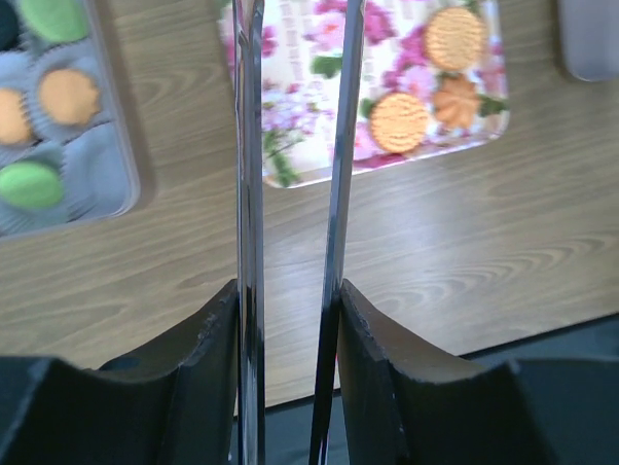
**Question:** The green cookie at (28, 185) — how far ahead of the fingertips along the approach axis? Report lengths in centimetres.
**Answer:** 14.4

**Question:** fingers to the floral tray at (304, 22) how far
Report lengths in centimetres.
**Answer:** 25.5

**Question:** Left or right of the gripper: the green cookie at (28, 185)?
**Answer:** left

